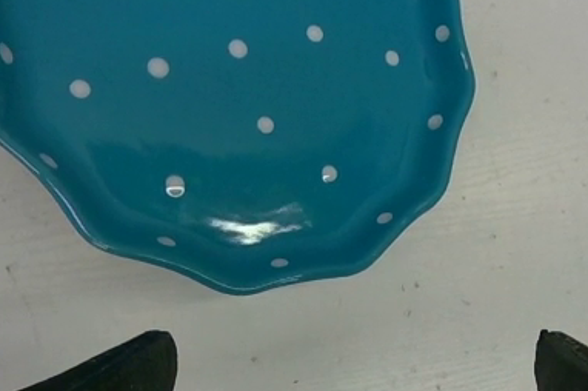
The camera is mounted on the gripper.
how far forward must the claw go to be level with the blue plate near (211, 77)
I'd say 12.7 cm.
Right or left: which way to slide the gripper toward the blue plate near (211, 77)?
It's left for the blue plate near (211, 77).
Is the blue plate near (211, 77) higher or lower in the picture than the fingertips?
In the picture, the blue plate near (211, 77) appears higher than the fingertips.
